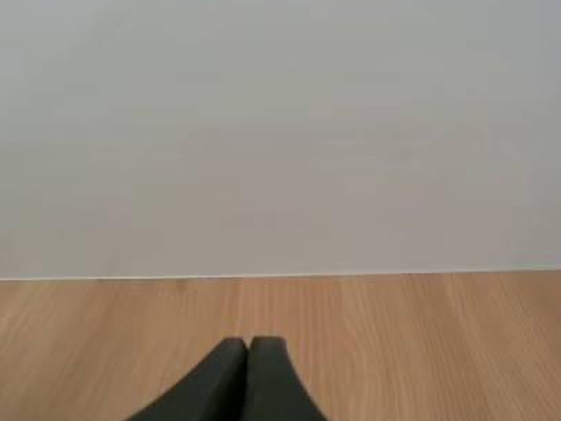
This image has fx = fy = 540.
How far is the surface at (77, 216) to the surface at (18, 397)? Roughly is fine. Tell me briefly.
My estimate is 15 cm.
How far is the surface at (46, 266) to the surface at (260, 304)? Roughly is fine. Tell me briefly.
My estimate is 19 cm.
How far is the surface at (334, 396) to the surface at (553, 135)? Roughly is fine. Tell me briefly.
My estimate is 24 cm.
How far into the scene is the surface at (18, 397), counting from the camera? Roughly is fine. Tell me briefly.
It's about 34 cm away.
Identify the one closer to the camera: the surface at (461, 350) or the surface at (46, 266). Tell me briefly.
That's the surface at (461, 350).
